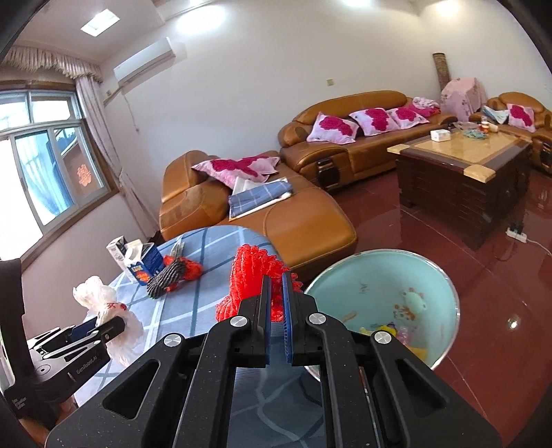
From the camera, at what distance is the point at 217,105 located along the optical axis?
7.413ft

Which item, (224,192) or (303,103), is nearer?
(224,192)

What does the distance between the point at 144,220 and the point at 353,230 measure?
249.0 cm

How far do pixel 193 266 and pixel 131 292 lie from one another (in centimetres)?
23.9

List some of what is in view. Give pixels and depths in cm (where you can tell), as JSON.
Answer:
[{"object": "shiny red floor", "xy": [431, 237], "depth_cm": 103.0}, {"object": "dark wooden table", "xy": [462, 172]}, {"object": "big window", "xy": [45, 175]}]

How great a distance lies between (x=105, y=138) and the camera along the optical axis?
1.833 metres

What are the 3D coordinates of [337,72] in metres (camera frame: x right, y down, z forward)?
(0.887, -2.124, 2.274)

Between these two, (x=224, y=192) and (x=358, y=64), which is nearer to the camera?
(x=224, y=192)

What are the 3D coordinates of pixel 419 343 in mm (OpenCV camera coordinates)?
(261, 209, 270)

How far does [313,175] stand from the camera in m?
1.816

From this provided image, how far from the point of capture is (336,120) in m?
2.043

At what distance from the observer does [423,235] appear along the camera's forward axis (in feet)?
3.536

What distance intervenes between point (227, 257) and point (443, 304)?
398 millimetres

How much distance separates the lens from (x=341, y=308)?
348mm

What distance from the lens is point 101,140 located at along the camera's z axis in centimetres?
177.3

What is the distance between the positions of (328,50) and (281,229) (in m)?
2.814

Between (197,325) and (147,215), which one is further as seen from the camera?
(147,215)

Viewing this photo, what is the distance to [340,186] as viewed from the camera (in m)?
1.902
